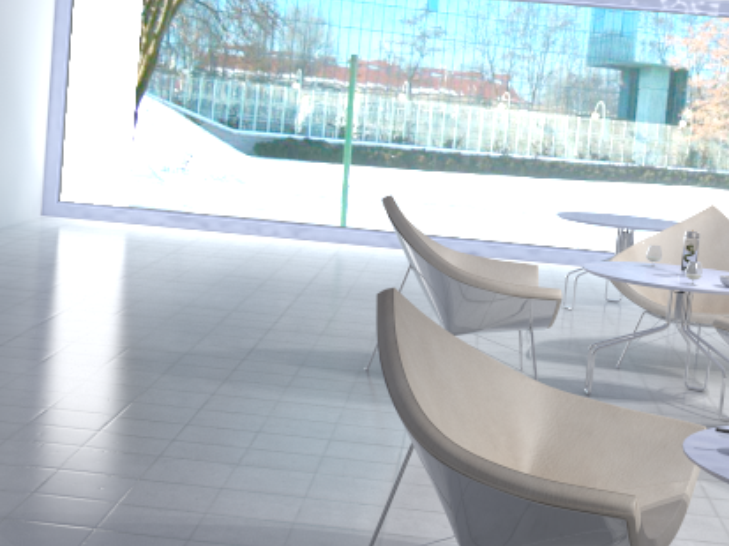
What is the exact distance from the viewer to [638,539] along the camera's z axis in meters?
3.19

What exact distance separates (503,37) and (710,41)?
1681mm

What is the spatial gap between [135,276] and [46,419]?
3.68 m

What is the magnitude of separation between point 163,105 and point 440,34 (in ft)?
7.96

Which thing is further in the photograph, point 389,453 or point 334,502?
point 389,453

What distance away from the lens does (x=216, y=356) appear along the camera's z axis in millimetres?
6753

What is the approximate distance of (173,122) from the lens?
13292mm

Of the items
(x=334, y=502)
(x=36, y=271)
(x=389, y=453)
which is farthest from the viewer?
(x=36, y=271)

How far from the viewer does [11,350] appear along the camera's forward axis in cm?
646

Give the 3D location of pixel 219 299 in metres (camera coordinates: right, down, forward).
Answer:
(-0.78, 0.14, 8.37)

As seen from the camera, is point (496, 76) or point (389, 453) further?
point (496, 76)

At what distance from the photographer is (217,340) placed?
714 centimetres

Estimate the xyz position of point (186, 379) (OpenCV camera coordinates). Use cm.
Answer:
(-71, 42, 621)

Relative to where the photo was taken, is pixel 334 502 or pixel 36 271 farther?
pixel 36 271

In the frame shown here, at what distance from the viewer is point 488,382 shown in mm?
3911

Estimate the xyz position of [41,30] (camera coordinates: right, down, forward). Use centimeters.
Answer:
(-235, -176, 1130)

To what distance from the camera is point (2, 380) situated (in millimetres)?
5873

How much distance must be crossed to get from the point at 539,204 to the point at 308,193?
76.7 inches

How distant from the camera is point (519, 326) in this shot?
647 cm

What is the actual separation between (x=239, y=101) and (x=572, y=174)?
2.87 m

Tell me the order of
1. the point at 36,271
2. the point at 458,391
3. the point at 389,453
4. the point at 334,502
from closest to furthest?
the point at 458,391
the point at 334,502
the point at 389,453
the point at 36,271

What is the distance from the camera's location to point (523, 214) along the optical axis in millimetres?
13166

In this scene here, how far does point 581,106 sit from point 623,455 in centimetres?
940
